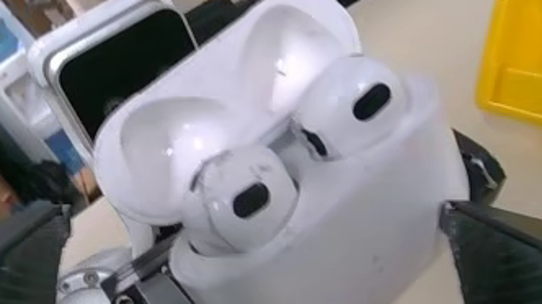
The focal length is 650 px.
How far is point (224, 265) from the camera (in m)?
0.112
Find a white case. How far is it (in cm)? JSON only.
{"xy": [340, 241], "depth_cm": 10.8}
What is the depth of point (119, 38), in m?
0.200
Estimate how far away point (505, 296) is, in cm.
8.2
